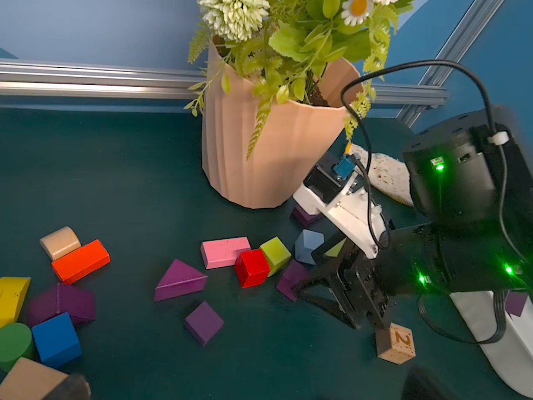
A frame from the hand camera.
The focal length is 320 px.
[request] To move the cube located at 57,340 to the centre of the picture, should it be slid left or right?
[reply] Right.
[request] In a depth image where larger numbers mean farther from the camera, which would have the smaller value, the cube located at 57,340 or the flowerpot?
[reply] The cube.
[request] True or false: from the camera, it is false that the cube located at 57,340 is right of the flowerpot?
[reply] True.
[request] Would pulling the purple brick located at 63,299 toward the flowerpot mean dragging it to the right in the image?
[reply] Yes.
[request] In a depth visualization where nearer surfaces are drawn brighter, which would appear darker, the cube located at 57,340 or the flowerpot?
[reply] The flowerpot.
